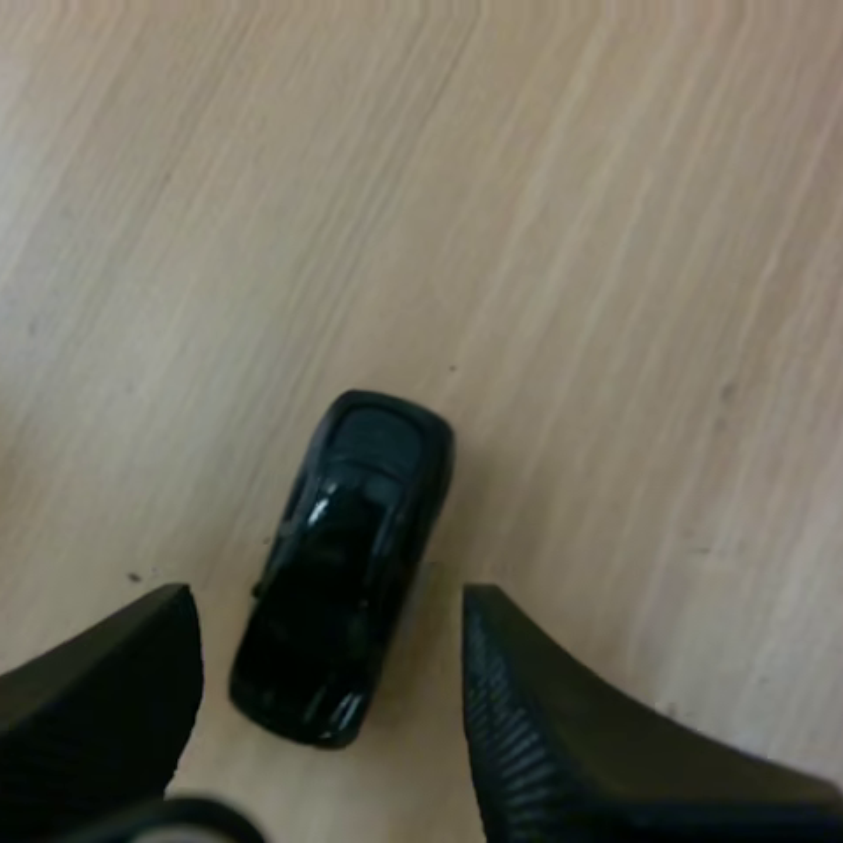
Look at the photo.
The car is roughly 0.027 meters across.
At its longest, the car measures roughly 0.067 meters.
